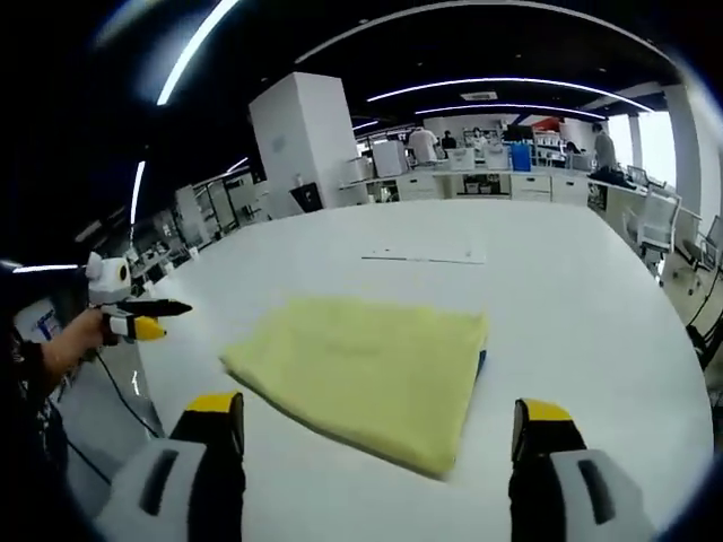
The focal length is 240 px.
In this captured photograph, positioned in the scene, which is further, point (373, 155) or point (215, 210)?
point (215, 210)

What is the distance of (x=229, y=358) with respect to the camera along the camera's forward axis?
1.143 feet

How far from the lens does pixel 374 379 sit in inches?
10.60

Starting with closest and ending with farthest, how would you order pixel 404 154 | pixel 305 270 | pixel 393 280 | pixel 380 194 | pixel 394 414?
pixel 394 414 < pixel 393 280 < pixel 305 270 < pixel 404 154 < pixel 380 194

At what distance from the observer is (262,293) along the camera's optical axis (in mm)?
554

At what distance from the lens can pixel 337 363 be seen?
30.5 cm

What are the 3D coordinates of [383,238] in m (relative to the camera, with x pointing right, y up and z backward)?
(0.027, 0.148, -0.689)

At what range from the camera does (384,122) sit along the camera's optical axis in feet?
17.404

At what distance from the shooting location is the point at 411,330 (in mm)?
326

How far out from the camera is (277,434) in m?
0.220

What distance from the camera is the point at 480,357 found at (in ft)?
0.831

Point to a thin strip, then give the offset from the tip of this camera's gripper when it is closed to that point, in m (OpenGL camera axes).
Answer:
[482, 361], offset (0.116, -0.030, -0.122)

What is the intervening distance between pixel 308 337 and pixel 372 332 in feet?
0.341

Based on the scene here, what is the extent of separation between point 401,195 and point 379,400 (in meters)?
2.406

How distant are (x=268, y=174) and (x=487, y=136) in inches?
203.08

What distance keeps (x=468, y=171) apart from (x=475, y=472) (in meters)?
2.325

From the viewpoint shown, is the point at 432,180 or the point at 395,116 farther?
the point at 395,116

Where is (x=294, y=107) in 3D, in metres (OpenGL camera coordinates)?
(-0.992, 2.251, -2.197)
